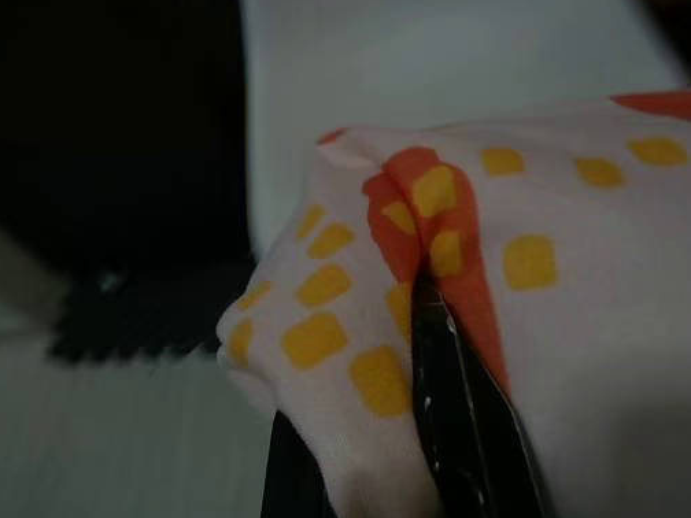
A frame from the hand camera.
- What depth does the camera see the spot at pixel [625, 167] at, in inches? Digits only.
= 3.4
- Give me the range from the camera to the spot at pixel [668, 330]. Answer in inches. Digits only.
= 2.8
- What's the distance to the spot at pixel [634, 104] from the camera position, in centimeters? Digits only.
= 10.7
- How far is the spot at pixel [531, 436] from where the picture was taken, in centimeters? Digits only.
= 7.0
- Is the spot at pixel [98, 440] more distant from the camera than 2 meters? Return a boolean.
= False
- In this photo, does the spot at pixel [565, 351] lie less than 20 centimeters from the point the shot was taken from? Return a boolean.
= True
